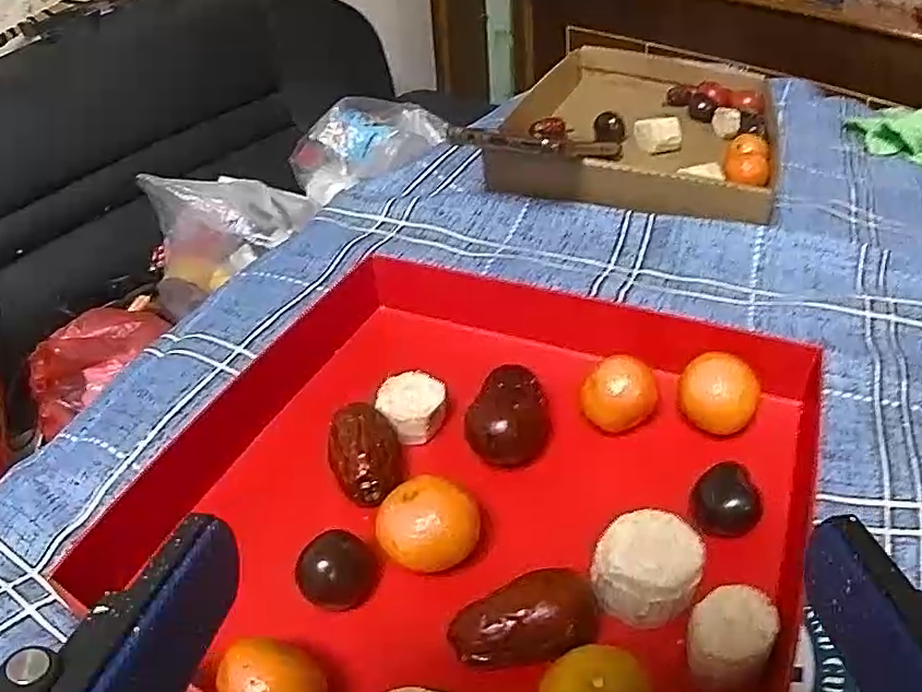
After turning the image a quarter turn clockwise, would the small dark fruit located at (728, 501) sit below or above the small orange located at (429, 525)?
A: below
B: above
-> A: below
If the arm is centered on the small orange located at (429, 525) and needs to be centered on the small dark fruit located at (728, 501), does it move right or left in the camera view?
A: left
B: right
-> B: right
